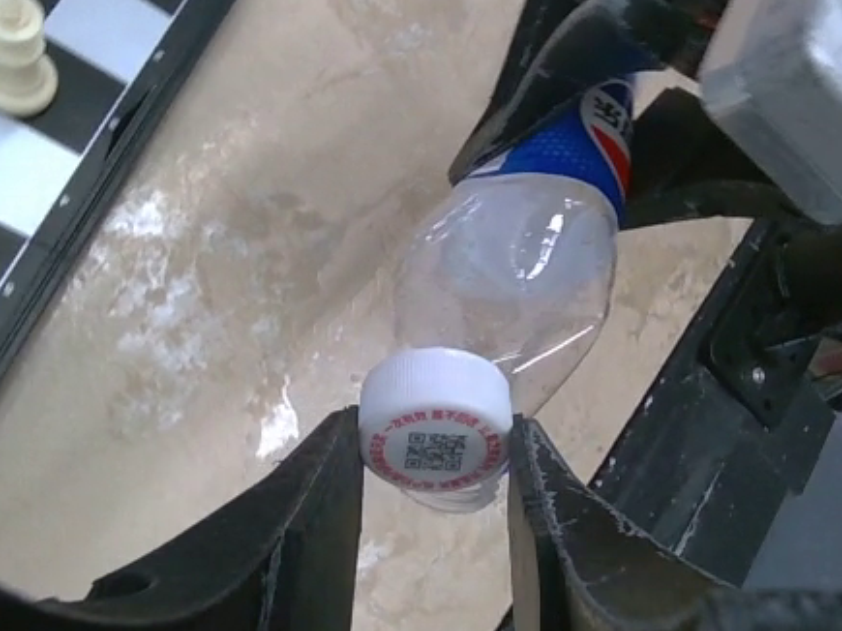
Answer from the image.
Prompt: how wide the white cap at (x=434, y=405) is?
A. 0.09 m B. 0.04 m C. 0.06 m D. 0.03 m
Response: D.

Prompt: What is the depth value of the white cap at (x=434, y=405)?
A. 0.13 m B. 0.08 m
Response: A.

